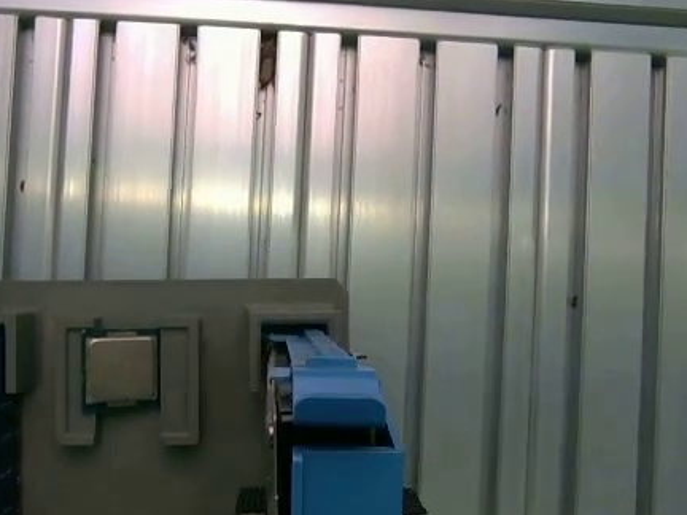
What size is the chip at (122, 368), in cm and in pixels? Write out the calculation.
Real size ≈ 3.3 cm
Opposite edges: (85, 368), (158, 368)
Size in the image = 158 − 85 = 73 px
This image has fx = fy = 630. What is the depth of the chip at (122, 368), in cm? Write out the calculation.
Distance from the camera = focal length × real size ÷ size in the image = 630 × 3.3 ÷ 73 = 28.5 cm
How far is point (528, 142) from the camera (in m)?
0.319
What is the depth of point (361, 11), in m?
0.315
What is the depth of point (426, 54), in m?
0.323
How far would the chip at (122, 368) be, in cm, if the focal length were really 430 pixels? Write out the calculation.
Distance from the camera = focal length × real size ÷ size in the image = 430 × 3.3 ÷ 73 = 19.4 cm
